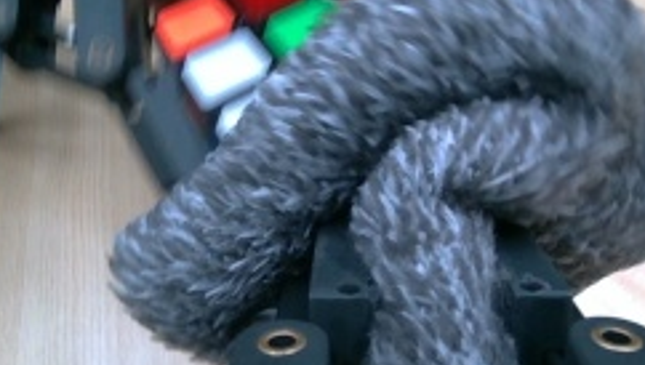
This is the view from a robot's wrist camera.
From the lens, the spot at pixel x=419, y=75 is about 0.079 m away.
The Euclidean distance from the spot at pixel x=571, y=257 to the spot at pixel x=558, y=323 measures 0.024 m.
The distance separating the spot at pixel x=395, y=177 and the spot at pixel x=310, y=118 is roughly 0.015 m.
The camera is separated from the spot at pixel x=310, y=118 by 0.082 m.
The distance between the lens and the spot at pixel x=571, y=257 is 0.092 m.
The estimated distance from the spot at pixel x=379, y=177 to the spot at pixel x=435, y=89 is 0.015 m.
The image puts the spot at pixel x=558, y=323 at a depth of 0.071 m.
